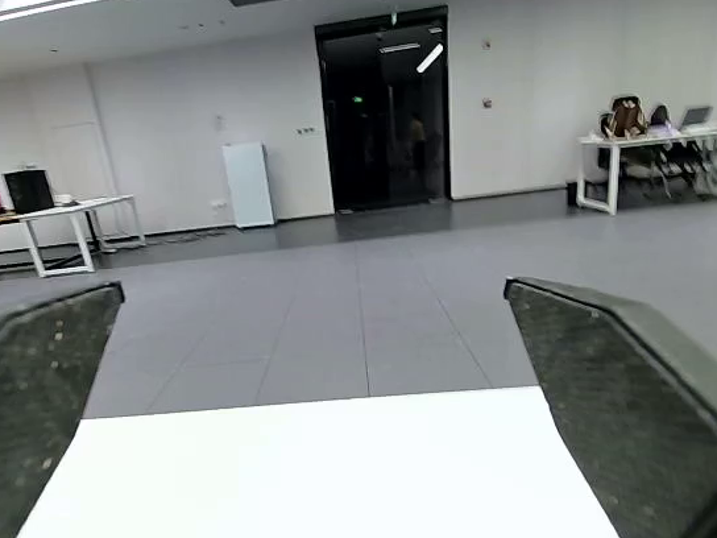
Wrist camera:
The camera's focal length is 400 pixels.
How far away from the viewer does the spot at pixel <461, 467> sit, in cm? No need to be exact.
Around 39 centimetres
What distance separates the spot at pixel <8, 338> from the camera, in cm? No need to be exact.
Around 6 centimetres
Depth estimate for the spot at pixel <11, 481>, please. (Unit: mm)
Around 59 millimetres
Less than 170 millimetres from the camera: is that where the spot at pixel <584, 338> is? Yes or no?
Yes
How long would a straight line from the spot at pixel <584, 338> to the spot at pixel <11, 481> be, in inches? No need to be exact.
Around 4 inches
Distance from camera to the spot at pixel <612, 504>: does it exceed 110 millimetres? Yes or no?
No
